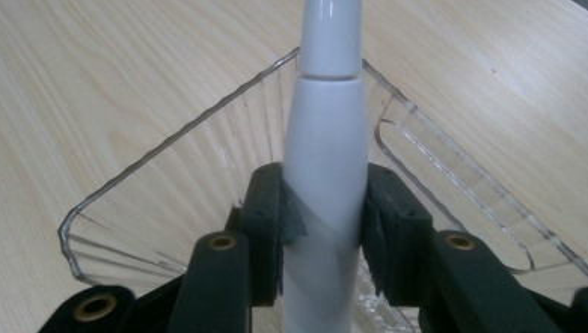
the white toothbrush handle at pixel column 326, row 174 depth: 8.4 centimetres.
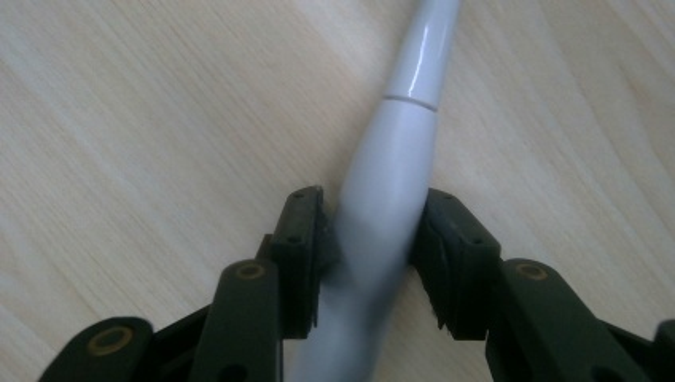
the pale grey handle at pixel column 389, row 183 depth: 8.4 centimetres.
